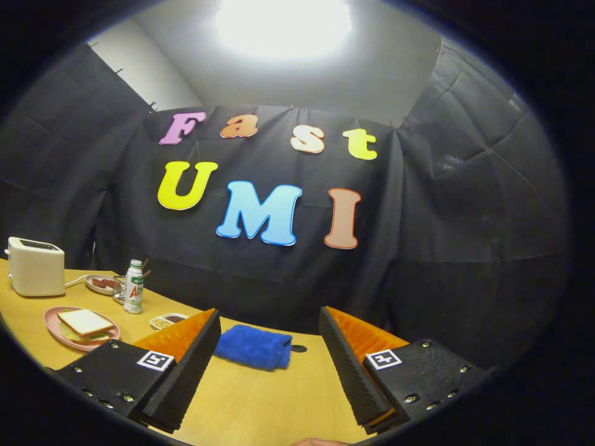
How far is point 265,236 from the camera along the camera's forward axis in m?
0.865

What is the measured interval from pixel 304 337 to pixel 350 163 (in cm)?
95.2

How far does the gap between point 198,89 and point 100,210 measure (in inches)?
95.16

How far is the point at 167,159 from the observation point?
954 mm

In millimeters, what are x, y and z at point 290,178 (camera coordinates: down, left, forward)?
(-249, 31, 960)

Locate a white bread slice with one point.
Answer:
[84, 322]

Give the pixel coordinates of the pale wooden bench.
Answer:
(256, 402)

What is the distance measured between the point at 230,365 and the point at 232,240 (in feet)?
1.978

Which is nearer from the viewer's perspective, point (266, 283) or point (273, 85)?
point (266, 283)

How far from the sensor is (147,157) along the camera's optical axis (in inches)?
37.00

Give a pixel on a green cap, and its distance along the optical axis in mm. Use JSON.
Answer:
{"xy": [136, 262], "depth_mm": 466}

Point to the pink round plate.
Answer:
(57, 332)

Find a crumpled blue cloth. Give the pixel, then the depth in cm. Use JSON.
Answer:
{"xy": [255, 346], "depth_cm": 38.8}

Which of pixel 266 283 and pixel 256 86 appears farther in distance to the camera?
pixel 256 86

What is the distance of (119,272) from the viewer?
0.751 meters

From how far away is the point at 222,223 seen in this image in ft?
2.850

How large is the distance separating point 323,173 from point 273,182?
253 millimetres

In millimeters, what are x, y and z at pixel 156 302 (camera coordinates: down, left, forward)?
(346, 525, 575)

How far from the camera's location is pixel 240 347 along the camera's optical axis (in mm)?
376

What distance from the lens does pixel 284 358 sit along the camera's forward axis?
1.234 feet

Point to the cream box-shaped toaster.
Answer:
(36,266)

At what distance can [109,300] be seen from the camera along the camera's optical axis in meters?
0.409

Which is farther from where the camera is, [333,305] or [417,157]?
[417,157]
